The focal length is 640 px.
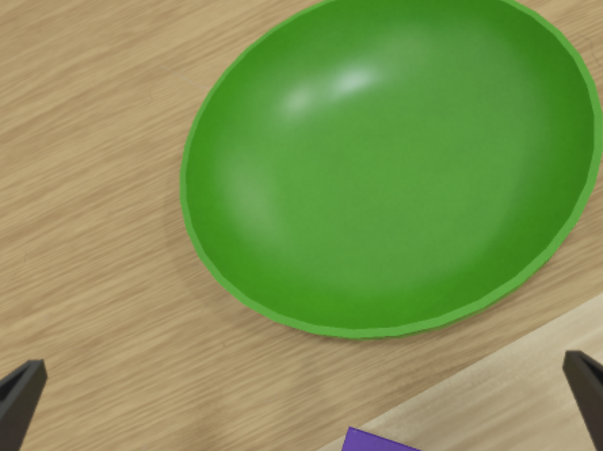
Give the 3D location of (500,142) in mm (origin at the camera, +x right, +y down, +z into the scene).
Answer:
(90, -37, 284)

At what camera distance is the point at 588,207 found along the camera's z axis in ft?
0.870

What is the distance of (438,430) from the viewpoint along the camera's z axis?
0.244 meters

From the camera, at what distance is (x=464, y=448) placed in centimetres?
23.8

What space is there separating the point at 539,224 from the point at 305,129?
0.414 ft

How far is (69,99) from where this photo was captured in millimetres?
402

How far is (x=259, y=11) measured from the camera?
387 millimetres

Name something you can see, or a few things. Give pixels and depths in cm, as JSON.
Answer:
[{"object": "bowl", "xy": [392, 160], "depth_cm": 30.1}]

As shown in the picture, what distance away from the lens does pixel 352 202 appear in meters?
0.297

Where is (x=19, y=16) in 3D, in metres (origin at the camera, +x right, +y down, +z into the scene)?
(-0.207, -0.154, 0.465)

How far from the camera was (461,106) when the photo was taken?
300mm

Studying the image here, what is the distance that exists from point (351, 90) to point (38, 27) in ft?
0.851

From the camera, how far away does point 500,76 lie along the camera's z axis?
287 millimetres
